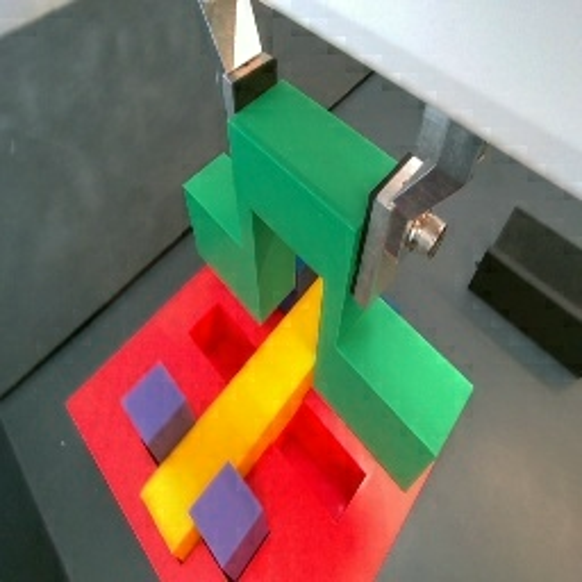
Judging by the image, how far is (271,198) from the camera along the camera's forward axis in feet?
0.491

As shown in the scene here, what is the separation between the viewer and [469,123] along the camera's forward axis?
6.6cm

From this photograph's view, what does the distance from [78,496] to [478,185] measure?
51.7cm

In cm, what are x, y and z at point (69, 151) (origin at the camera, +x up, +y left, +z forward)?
(10.8, 21.6, 35.5)

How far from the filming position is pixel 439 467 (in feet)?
1.007

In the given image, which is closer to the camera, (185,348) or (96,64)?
(185,348)

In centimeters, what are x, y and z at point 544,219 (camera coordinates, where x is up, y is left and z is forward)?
(6.9, -32.2, 43.5)

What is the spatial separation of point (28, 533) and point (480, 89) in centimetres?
35.3

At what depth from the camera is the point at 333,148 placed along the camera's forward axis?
138mm

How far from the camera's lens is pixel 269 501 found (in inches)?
9.71

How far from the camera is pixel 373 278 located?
0.131 metres

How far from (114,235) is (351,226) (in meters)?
0.332

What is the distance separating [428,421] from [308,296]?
148 millimetres

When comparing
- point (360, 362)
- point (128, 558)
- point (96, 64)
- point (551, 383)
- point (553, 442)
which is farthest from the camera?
point (96, 64)

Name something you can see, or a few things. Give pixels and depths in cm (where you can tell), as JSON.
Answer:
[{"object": "yellow bar", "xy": [251, 414], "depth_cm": 24.4}, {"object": "board", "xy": [126, 387]}]

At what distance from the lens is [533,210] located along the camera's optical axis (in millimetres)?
443

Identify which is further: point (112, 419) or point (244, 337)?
point (244, 337)

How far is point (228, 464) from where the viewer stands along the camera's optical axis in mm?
202
